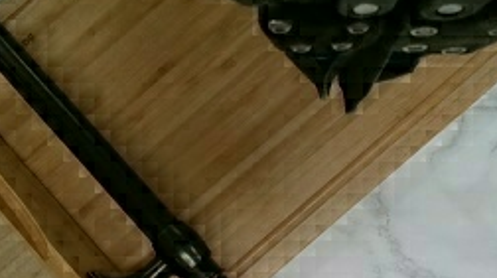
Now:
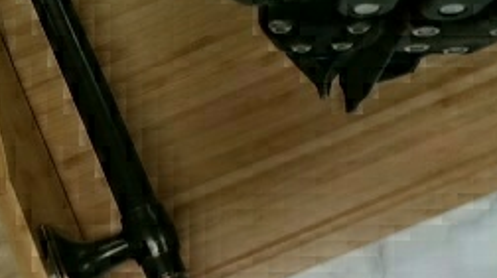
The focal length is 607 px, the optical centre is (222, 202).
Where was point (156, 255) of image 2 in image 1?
[193, 265]
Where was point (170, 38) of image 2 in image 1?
[135, 73]
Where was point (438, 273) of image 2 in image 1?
[433, 198]
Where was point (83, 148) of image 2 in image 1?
[92, 195]
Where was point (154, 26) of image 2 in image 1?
[118, 67]
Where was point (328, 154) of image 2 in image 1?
[306, 129]
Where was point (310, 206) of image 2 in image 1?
[305, 178]
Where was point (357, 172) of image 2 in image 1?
[336, 136]
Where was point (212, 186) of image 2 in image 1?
[215, 189]
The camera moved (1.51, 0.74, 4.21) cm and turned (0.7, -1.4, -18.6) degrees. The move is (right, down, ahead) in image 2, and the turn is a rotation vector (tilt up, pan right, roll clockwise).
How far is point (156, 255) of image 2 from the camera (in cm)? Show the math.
In image 1: (193, 265)
Lens distortion: small
Without the rotation = (193, 265) rotated by (-0.7, 1.4, 18.6) degrees = (188, 262)
Shift in x = 188 - 156 = 32 px
Pixels from centre = 188 - 222 = -34 px
Depth = (focal length × move right - pixels from centre × move ahead) / shift = (607 × 1.51 - (-34) × 4.21) / 32 = (916.57 - (-143.14)) / 32 = 1059.71 / 32 = 33.1 cm
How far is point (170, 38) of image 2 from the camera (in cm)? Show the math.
In image 1: (135, 73)
Lens distortion: small
Without the rotation = (135, 73) rotated by (-0.7, 1.4, 18.6) degrees = (194, 62)
Shift in x = 194 - 170 = 24 px
Pixels from centre = 194 - 222 = -28 px
Depth = (focal length × move right - pixels from centre × move ahead) / shift = (607 × 1.51 - (-28) × 4.21) / 24 = (916.57 - (-117.88)) / 24 = 1034.45 / 24 = 43.1 cm
